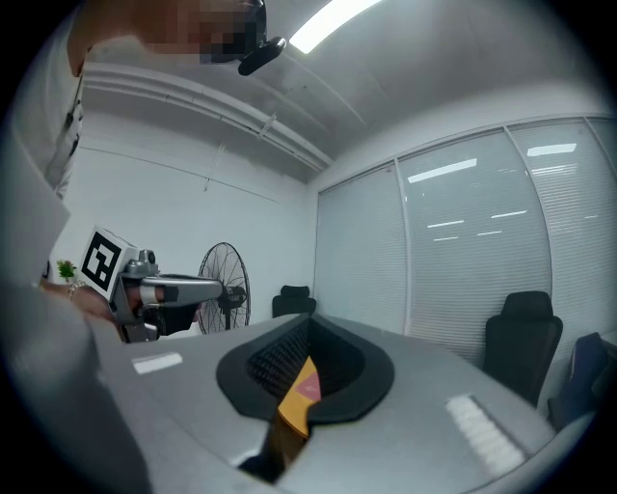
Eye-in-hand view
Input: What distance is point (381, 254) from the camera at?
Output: Roughly 1.255 meters from the viewpoint.
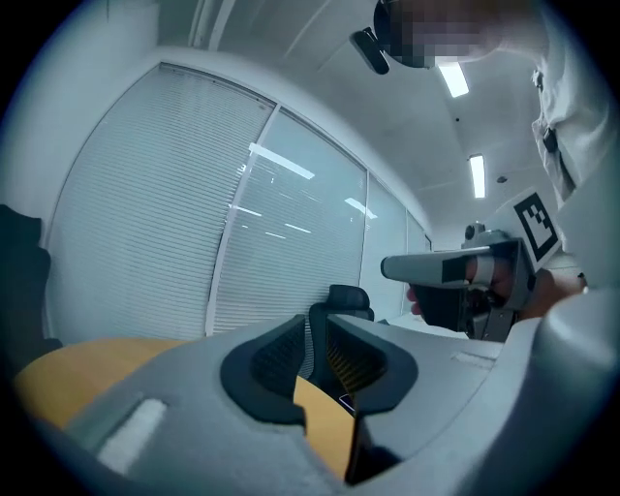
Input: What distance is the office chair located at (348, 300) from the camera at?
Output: Roughly 1.022 meters from the viewpoint.
